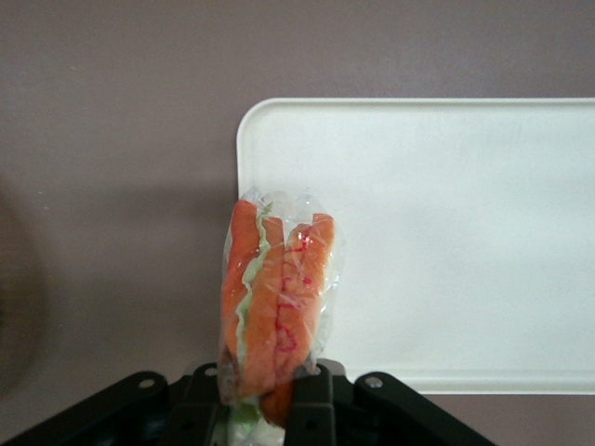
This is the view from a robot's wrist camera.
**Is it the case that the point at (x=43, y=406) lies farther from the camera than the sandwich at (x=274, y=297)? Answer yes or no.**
Yes.

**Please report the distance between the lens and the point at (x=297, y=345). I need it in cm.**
About 12 centimetres.

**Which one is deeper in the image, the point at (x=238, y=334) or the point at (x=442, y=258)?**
The point at (x=442, y=258).

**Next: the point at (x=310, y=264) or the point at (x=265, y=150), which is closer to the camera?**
The point at (x=310, y=264).

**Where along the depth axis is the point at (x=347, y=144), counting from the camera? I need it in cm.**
About 30 centimetres.

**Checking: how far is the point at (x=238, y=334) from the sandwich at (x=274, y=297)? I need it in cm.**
About 2 centimetres.

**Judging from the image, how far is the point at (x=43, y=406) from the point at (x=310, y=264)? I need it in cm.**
About 38 centimetres.

